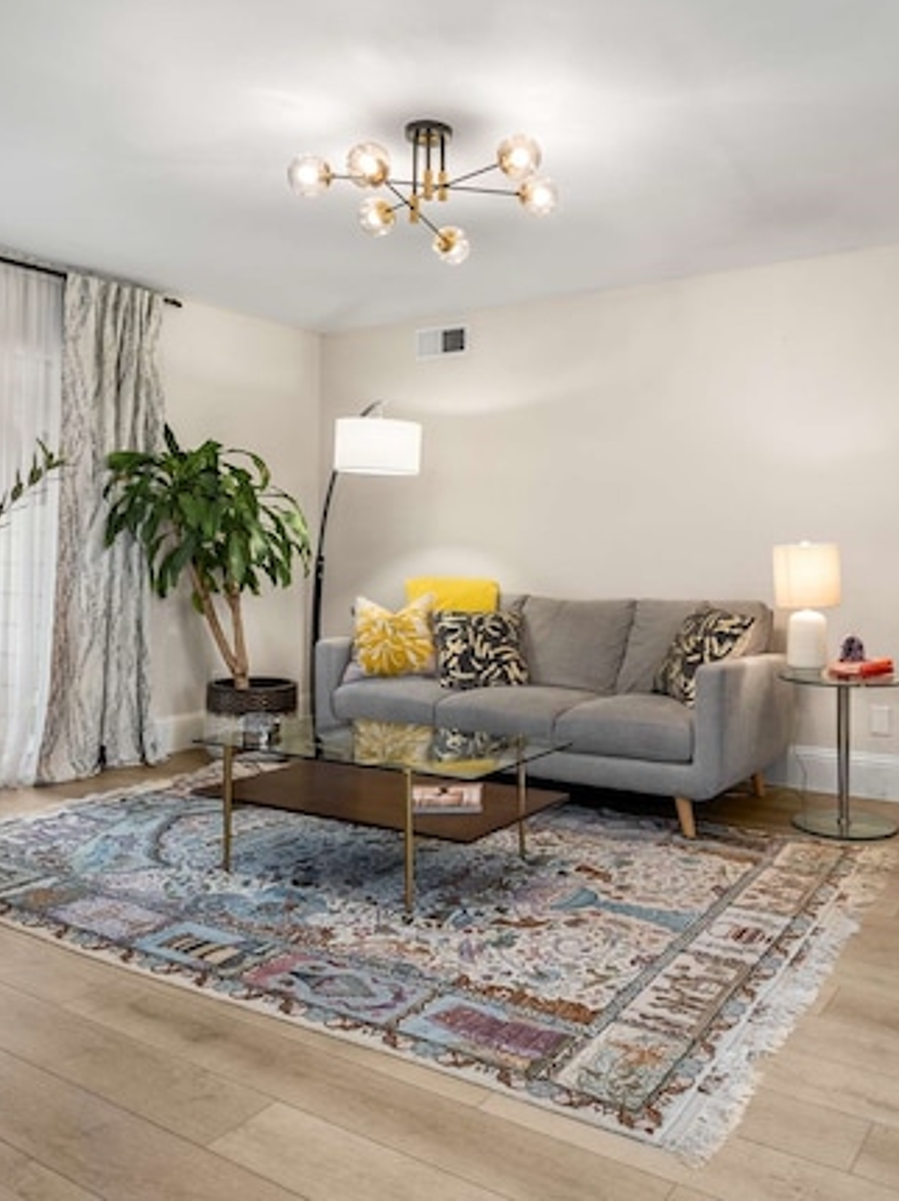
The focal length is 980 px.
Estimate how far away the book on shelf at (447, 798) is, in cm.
324.9
